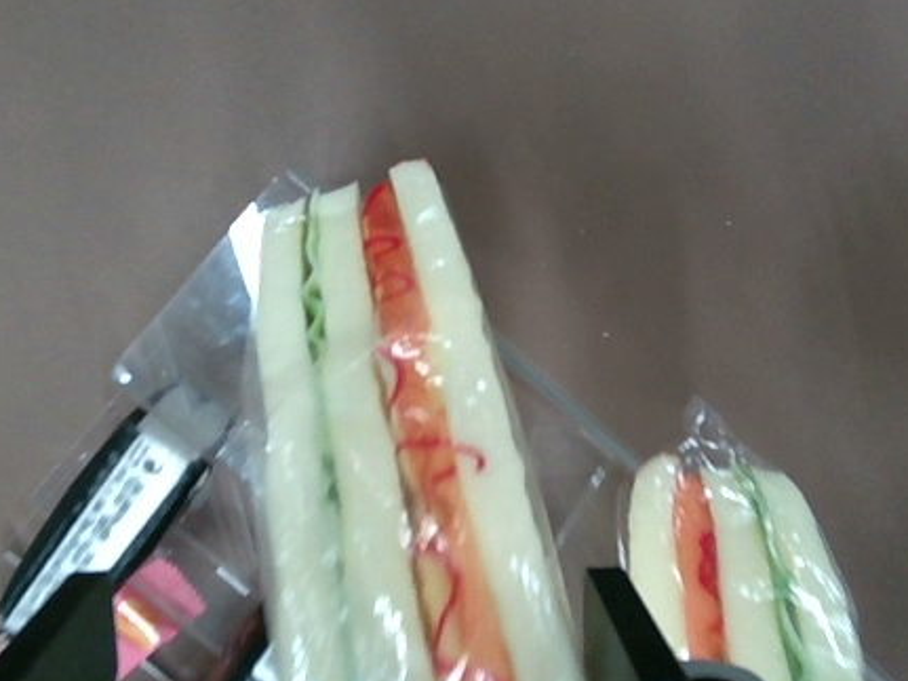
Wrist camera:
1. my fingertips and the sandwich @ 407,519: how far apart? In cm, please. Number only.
1.7
